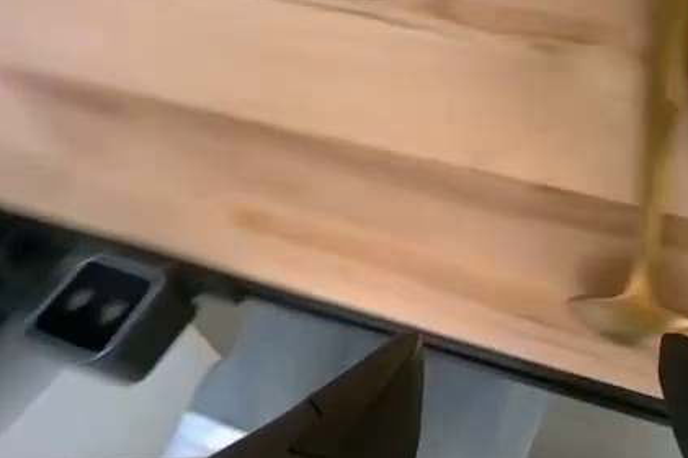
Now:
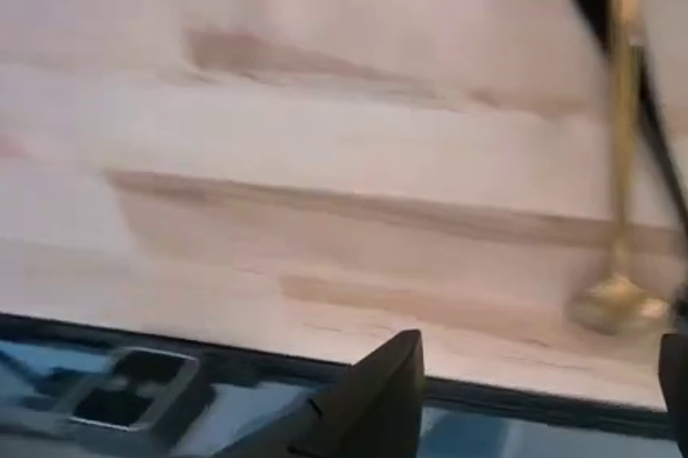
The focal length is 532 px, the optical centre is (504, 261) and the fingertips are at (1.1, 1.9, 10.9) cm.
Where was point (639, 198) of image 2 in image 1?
[681, 180]
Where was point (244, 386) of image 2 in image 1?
[226, 299]
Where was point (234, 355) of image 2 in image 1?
[201, 274]
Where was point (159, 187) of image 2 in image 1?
[64, 90]
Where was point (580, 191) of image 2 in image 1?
[598, 165]
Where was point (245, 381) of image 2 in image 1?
[227, 294]
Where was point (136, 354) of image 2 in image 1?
[92, 266]
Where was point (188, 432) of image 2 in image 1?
[167, 351]
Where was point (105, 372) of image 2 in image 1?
[63, 284]
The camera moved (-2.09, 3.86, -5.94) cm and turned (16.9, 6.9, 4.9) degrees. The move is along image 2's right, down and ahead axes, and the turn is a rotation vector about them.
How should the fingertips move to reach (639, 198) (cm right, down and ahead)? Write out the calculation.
Match in image 1: (681, 180)
Lens distortion: small
With the camera's turn undone = (681, 180) rotated by (-16.9, -6.9, -4.9) degrees = (611, 326)
Parallax in y = 326 - 198 = 128 px
Pixels from centre = 326 - 261 = 65 px
Depth = (focal length * move down - pixels from centre * move ahead) / parallax = (532 * 3.86 - 65 * (-5.94)) / 128 = (2053.52 - (-386.1)) / 128 = 2439.62 / 128 = 19.1 cm
Right of the camera = (x - centre x) * depth / focal length = (639 - 504) * 19.1 / 532 = 4.8 cm
Down from the camera = (y - centre y) * depth / focal length = (198 - 261) * 19.1 / 532 = -2.3 cm
From the fingertips = (right, down, depth) - fingertips = (4.8, -2.3, 19.1) - (1.1, 1.9, 10.9) = (3.7, -4.2, 8.2) cm
Between the fingers? no
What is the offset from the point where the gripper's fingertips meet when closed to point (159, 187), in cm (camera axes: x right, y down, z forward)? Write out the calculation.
Match in image 1: (64, 90)
Lens distortion: small
With the camera's turn undone = (64, 90) rotated by (-16.9, -6.9, -4.9) degrees = (-41, 286)
Parallax in x = -41 - 159 = -200 px
Pixels from centre = -41 - 504 = -545 px
Depth = (focal length * move right - pixels from centre * move ahead) / parallax = (532 * (-2.09) - (-545) * (-5.94)) / (-200) = (-1111.88 - 3237.3) / (-200) = -4349.18 / (-200) = 21.7 cm
Right of the camera ~ -14.2 cm
Down from the camera ~ -3.1 cm
From the fingertips = (right, down, depth) - fingertips = (-14.2, -3.1, 21.7) - (1.1, 1.9, 10.9) = (-15.3, -5.0, 10.8) cm
Between the fingers? no
